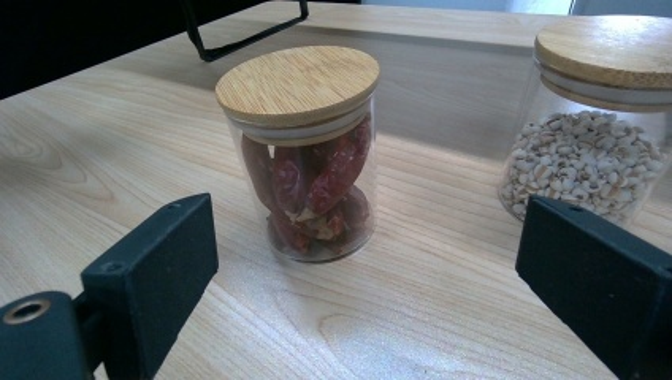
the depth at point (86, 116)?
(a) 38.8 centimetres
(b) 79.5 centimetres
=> a
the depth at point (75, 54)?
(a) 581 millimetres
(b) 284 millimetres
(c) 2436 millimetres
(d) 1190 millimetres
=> a
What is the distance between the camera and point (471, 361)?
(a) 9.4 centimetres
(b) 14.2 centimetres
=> b
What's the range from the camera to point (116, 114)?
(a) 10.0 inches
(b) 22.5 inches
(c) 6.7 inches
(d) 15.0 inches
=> d
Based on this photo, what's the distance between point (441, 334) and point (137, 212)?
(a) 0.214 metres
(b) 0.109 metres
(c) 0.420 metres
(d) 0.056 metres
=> a
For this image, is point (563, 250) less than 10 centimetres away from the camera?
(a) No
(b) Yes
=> b
